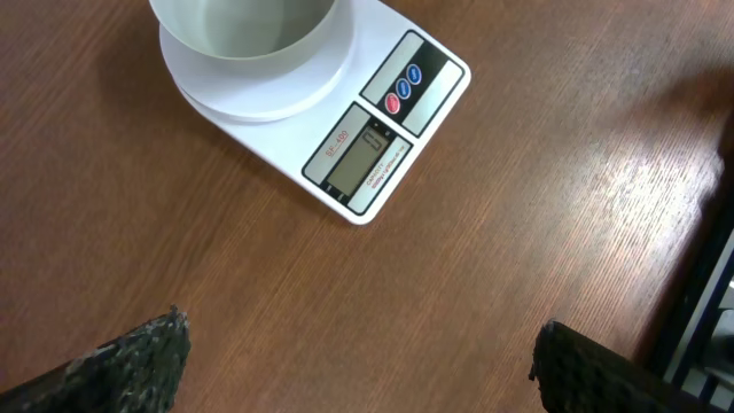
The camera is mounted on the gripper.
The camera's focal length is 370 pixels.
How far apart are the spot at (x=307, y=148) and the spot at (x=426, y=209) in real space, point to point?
4.0 inches
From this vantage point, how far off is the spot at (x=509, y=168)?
11.6 inches
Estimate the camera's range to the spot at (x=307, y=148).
10.8 inches
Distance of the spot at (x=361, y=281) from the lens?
11.1 inches
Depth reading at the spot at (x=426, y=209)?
11.4 inches
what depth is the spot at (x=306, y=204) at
11.4 inches
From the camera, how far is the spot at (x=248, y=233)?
11.3 inches
